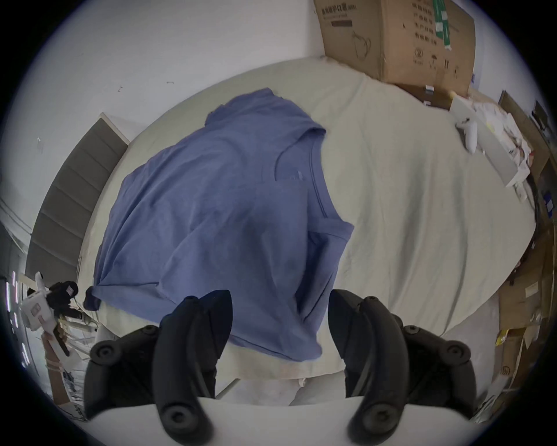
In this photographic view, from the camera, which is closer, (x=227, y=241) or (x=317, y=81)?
(x=227, y=241)

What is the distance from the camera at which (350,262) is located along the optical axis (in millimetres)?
162

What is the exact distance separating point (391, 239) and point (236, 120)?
391mm

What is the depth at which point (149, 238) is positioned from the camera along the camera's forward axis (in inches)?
11.01

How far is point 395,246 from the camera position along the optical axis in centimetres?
15.4

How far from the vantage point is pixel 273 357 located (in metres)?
0.139

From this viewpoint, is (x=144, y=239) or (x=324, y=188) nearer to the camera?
(x=324, y=188)

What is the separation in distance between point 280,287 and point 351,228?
0.104m

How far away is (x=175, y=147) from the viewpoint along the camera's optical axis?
357 mm

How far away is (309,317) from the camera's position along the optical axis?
150mm

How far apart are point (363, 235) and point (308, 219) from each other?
68 millimetres

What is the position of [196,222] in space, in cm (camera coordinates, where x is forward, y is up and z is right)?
(25.5, 0.1, -13.7)

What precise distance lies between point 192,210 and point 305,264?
0.711 ft

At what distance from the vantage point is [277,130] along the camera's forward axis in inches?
10.63

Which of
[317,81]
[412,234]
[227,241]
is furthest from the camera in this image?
[317,81]

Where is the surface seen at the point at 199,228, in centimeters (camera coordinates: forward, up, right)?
(23.4, -0.8, -12.0)

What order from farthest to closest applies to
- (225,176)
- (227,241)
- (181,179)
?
1. (181,179)
2. (225,176)
3. (227,241)

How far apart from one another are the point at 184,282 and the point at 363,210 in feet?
0.861

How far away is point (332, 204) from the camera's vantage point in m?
0.194

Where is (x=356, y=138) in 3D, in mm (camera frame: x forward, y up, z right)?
(231, 140, 130)

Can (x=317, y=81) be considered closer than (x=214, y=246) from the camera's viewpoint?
No

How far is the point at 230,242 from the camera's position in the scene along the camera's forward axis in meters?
0.216

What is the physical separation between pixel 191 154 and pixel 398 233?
1.397 ft
